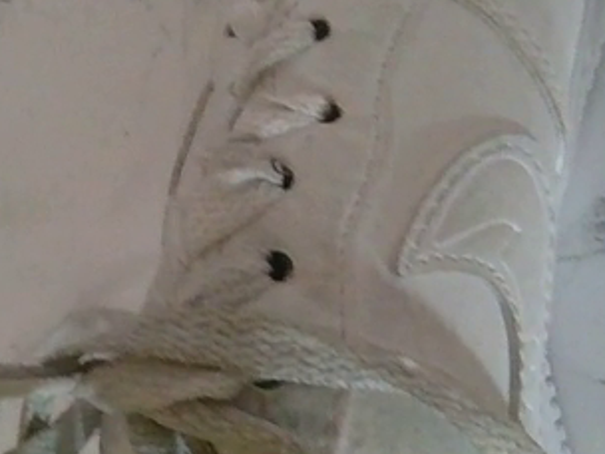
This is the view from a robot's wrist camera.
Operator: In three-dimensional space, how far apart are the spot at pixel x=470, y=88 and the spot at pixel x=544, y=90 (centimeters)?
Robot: 1.3 centimeters
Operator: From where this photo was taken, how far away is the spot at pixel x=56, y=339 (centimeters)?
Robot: 25.6 centimeters
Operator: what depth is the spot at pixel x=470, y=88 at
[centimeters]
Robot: 12.1 centimeters
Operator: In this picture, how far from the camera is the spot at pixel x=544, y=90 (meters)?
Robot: 0.127 meters
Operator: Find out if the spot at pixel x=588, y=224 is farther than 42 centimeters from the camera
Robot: no
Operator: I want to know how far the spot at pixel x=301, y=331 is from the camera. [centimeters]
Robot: 9.7 centimeters
